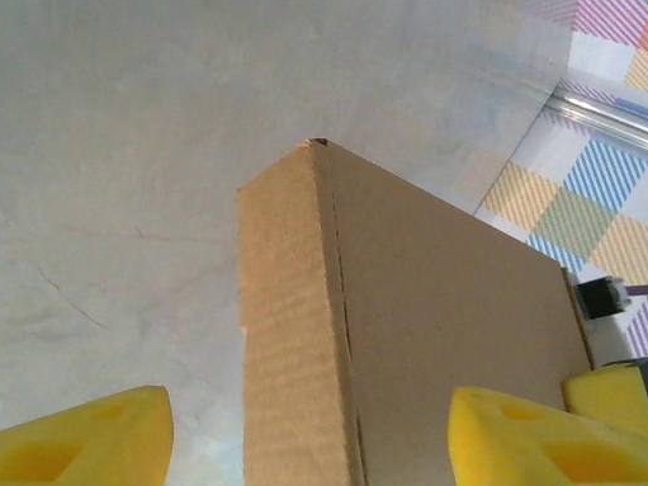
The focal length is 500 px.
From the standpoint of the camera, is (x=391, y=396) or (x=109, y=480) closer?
(x=109, y=480)

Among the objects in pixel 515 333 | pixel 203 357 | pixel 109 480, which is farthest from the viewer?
pixel 203 357

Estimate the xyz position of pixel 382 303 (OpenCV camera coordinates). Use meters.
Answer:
(0.017, 0.017, 0.146)

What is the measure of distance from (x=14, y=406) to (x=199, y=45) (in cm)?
17.2

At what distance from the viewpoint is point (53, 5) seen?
13.8 centimetres

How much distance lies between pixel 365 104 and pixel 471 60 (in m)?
0.158

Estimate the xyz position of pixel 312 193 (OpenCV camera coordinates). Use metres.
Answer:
(-0.003, -0.014, 0.141)

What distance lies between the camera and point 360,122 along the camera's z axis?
322mm

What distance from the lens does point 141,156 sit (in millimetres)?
194

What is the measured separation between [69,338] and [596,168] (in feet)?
2.573

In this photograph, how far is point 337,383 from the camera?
4.78 inches

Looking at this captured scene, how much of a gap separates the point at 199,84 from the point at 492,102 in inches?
16.13

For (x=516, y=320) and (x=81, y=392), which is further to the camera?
(x=81, y=392)

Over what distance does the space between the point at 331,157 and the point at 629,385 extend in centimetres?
18.0

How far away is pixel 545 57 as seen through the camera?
60.8 centimetres

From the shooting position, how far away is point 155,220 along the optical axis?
220 millimetres

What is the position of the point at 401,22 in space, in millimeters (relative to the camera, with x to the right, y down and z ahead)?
(47, -134, 298)

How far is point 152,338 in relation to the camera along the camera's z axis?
265 millimetres

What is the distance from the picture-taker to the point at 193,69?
19.1 centimetres

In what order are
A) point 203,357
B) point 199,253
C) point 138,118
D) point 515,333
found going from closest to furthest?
point 138,118 < point 515,333 < point 199,253 < point 203,357

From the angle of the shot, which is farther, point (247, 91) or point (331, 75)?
point (331, 75)

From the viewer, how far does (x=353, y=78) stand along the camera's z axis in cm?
28.7
